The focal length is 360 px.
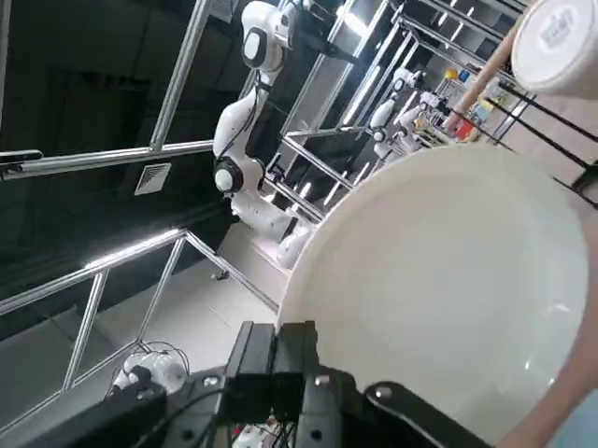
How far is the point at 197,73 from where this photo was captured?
348.1cm

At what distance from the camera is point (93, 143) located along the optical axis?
3.280m

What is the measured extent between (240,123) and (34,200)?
2.890 metres

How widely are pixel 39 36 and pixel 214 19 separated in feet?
4.934

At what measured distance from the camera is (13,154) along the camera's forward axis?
3.047ft

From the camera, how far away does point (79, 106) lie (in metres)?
2.943

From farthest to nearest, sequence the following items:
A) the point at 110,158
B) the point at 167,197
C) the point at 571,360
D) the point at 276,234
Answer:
the point at 167,197, the point at 110,158, the point at 276,234, the point at 571,360

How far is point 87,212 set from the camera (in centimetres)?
369.4

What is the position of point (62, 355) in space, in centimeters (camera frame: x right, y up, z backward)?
(-260.8, -138.7, -389.5)

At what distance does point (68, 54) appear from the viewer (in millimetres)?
2434

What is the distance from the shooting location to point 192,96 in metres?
3.847

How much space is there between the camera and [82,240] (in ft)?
12.581

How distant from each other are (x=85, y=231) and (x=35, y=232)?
553 mm

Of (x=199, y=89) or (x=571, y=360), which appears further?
(x=199, y=89)

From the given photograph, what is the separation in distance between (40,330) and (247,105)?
13.923 feet

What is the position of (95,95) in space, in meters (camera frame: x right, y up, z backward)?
(-1.726, 1.110, -3.001)

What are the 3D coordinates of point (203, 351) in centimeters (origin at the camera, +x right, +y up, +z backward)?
(-125.9, -158.0, -459.9)

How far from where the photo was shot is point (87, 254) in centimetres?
401.2

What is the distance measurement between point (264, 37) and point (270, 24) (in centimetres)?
3.6

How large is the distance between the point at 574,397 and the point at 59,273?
14.868ft

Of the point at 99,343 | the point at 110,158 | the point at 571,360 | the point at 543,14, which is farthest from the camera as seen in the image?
the point at 99,343

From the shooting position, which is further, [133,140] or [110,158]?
[133,140]

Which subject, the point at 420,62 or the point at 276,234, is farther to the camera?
the point at 420,62
